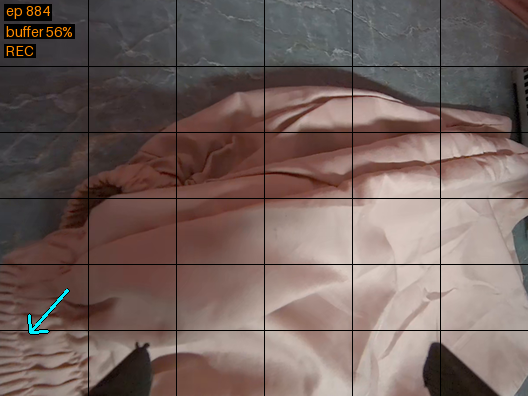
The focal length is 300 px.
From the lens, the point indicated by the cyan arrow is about 14 cm away.
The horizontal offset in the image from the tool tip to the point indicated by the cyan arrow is 12 cm left.
